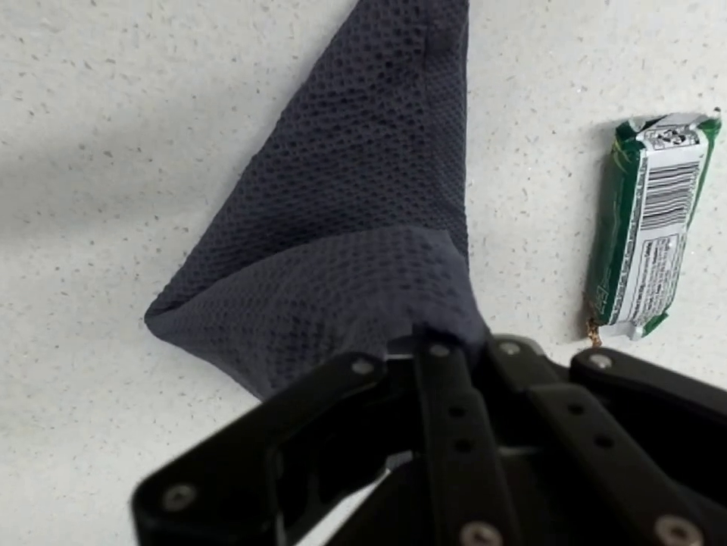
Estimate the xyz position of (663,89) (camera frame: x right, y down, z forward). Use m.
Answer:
(0.142, -0.087, 0.267)

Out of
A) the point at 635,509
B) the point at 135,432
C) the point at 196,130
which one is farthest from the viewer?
the point at 135,432

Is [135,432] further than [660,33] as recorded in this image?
Yes

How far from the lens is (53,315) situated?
30.7cm

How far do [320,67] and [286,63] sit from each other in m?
0.02

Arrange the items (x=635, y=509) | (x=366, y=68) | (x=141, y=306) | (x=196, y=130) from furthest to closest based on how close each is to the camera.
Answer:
1. (x=141, y=306)
2. (x=196, y=130)
3. (x=366, y=68)
4. (x=635, y=509)

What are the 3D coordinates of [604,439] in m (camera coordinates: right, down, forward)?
(0.039, 0.027, 0.091)

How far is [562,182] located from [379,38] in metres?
0.12

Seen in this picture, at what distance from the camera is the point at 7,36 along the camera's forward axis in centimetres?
23.4

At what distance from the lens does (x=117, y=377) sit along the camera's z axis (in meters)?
0.33

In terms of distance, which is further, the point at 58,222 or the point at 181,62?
the point at 58,222

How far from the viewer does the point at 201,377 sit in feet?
1.10

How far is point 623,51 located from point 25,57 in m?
0.27

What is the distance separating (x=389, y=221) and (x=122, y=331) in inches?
6.77

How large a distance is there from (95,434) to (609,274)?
1.069ft

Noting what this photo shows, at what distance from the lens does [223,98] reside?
0.25 m

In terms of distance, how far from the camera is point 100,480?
37.7 centimetres

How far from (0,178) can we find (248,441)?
24.4 centimetres

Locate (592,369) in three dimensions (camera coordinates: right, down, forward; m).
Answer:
(0.048, 0.020, 0.120)

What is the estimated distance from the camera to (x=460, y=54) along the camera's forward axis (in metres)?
0.24

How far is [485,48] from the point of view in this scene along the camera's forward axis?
9.93 inches

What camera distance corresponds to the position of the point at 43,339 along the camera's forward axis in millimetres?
315

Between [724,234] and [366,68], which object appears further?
[724,234]
